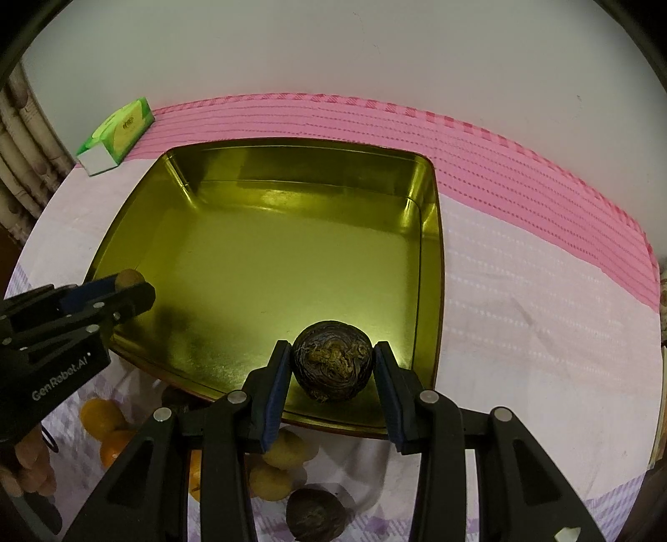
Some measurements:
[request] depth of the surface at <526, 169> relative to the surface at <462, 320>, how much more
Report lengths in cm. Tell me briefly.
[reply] 6.5 cm.
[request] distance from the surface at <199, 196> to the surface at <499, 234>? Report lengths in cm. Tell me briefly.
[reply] I'd say 28.1 cm.
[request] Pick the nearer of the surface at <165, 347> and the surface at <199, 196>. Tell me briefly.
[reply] The surface at <165, 347> is closest.
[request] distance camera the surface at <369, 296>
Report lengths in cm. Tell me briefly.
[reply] I'd say 16.9 cm.
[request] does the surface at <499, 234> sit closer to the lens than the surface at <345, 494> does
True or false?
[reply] False
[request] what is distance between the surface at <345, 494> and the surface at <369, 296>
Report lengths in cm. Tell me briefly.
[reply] approx 13.0 cm
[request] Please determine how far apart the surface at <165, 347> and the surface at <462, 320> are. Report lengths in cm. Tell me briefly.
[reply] Around 21.2 cm, point to point.
